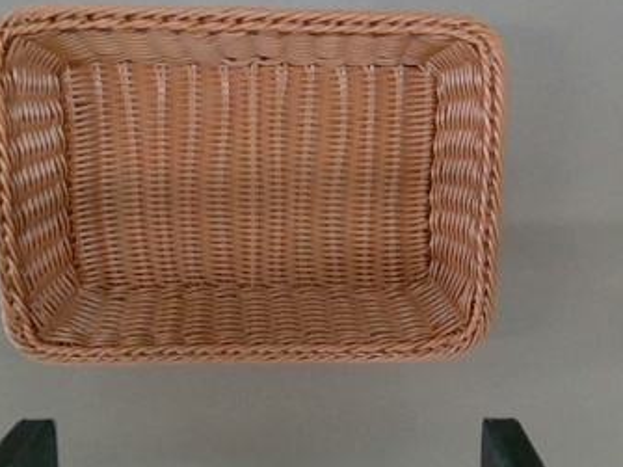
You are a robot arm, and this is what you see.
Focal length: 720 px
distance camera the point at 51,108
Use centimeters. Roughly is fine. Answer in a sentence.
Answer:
In this image, the depth of the point at 51,108 is roughly 51 centimeters.
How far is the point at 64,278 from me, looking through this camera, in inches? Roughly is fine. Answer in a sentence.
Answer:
The range from the camera to the point at 64,278 is 21 inches.
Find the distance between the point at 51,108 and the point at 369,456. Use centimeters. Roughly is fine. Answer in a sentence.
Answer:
The point at 51,108 and the point at 369,456 sit about 37 centimeters from each other.
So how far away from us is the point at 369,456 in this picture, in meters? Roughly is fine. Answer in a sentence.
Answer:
Along the camera's viewing axis, the point at 369,456 is 0.62 meters out.
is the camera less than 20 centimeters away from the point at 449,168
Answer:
nope
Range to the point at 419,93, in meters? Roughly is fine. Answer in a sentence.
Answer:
Seen from the camera, the point at 419,93 lies at a depth of 0.53 meters.
